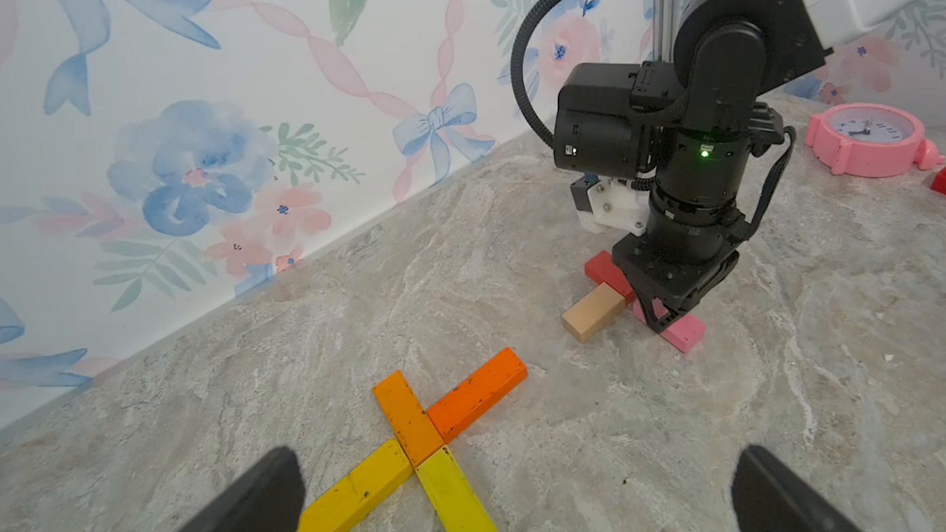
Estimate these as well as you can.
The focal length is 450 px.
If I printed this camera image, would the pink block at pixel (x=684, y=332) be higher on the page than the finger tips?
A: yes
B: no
A: yes
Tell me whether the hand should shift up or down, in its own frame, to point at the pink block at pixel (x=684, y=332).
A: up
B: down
B: down
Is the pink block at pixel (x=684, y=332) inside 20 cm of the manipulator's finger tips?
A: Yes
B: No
B: No
